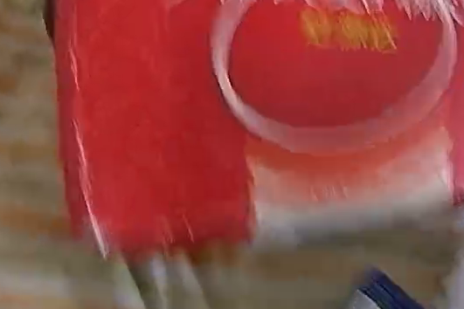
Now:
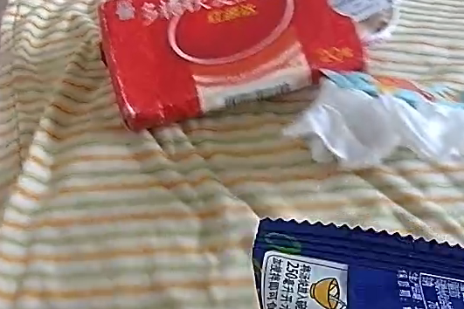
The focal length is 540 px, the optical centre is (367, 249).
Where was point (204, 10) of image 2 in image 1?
[302, 5]
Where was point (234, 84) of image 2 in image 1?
[324, 201]
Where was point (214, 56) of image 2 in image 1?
[296, 122]
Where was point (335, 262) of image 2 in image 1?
moved
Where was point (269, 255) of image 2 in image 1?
moved
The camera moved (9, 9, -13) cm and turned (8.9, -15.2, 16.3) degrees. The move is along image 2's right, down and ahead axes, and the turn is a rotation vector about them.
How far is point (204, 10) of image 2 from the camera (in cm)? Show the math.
Match in image 1: (302, 5)
Lens distortion: too large to triangulate
Depth ≈ 25.7 cm
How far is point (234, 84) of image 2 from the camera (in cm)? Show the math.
Match in image 1: (324, 201)
Lens distortion: too large to triangulate
Depth ≈ 25.3 cm
